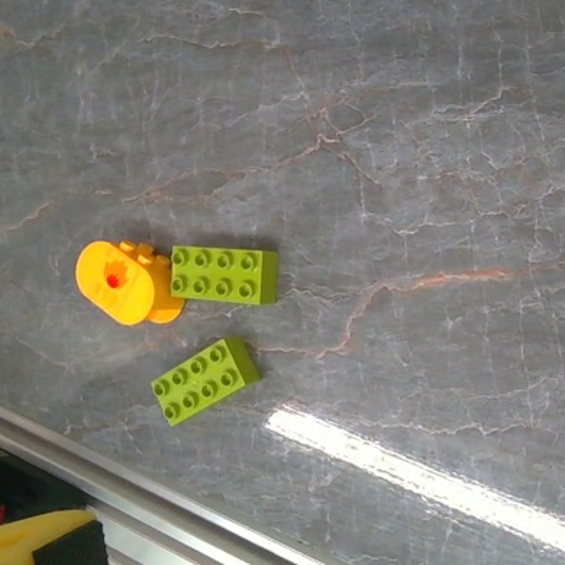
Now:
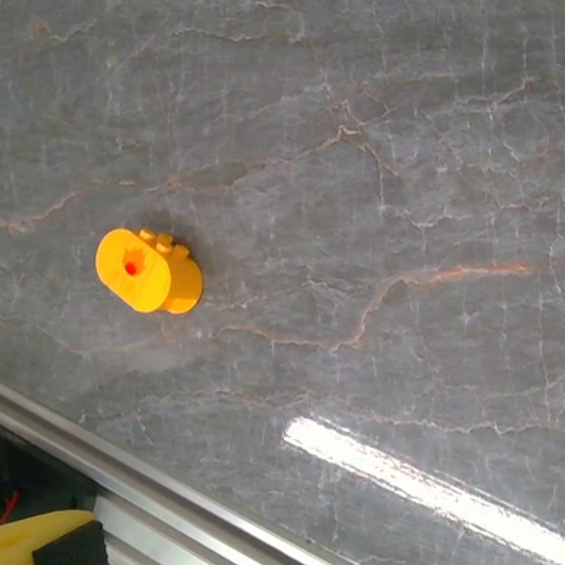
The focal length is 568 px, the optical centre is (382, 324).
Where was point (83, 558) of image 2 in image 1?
on the gripper
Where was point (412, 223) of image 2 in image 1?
[393, 231]
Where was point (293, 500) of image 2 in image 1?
[284, 504]
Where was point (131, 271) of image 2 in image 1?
[113, 284]
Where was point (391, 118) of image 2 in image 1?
[370, 126]
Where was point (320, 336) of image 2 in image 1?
[306, 344]
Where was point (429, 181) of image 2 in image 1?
[409, 190]
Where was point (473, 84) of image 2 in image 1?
[449, 93]
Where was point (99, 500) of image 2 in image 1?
[88, 508]
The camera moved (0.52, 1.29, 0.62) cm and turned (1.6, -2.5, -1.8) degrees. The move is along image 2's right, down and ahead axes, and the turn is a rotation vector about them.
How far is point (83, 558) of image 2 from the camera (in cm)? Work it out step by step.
Same point in image 1: it moves with the camera, so can't triangulate
Depth by eye ≈ 8.7 cm
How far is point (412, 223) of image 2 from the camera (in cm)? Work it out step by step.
Same point in image 1: (393, 231)
Lens distortion: small
With the camera's turn undone = (393, 231) rotated by (-1.6, 2.5, 1.8) degrees = (420, 248)
Parallax in y = 248 − 223 = 25 px
Pixels from centre = 248 − 324 = -76 px
Depth = (focal length × move down − pixels from centre × move ahead) ÷ parallax = (568 × 1.29 − (-76) × 0.62) ÷ 25 = (732.72 − (-47.12)) ÷ 25 = 779.84 ÷ 25 = 31.2 cm
